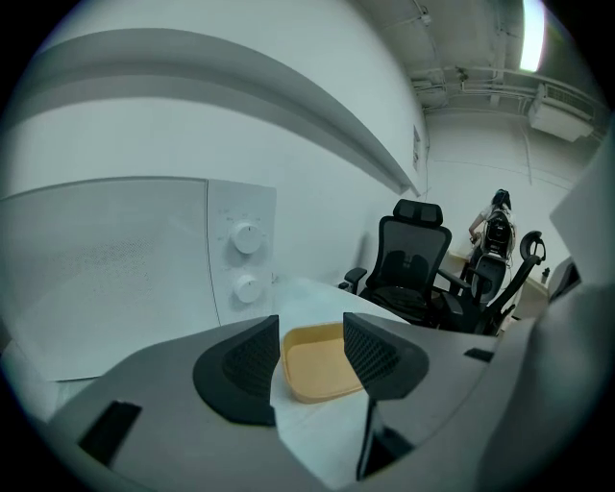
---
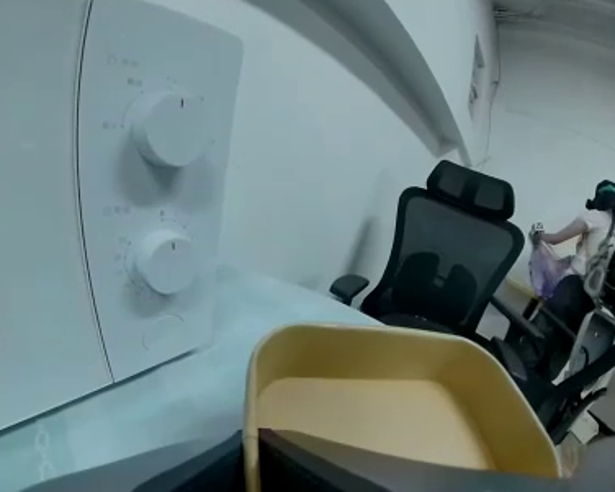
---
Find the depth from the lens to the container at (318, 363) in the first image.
The container at (318, 363) in the first image sits about 194 millimeters away.
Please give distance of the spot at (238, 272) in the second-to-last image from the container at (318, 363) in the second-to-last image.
About 191 millimeters.
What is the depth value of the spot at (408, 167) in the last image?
1402 millimeters, roughly.
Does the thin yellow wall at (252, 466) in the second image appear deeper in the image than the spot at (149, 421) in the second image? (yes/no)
no
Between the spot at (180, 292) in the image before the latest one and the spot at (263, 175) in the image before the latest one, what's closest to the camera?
Looks like the spot at (180, 292) in the image before the latest one.
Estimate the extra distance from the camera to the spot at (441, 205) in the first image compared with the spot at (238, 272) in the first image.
Just about 1571 millimeters.
